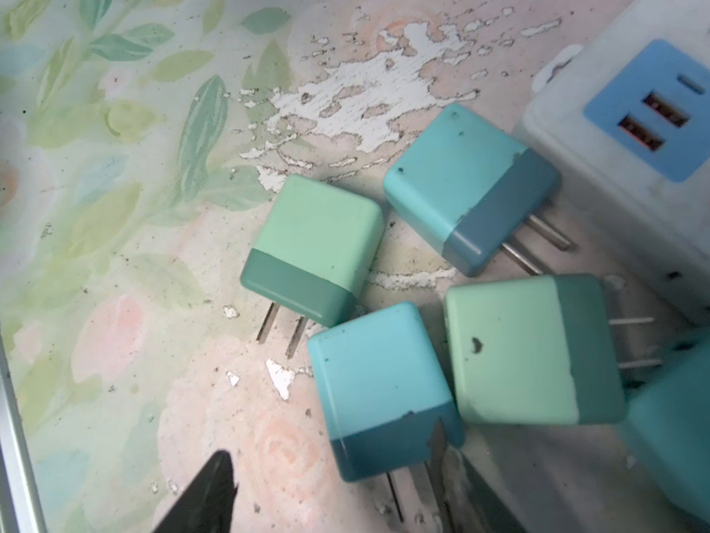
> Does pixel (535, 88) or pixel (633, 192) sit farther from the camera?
Pixel (535, 88)
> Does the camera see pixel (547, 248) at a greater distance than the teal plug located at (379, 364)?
Yes
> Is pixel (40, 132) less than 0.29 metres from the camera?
Yes
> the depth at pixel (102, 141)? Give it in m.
0.190 metres
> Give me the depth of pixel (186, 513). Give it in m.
0.070 metres
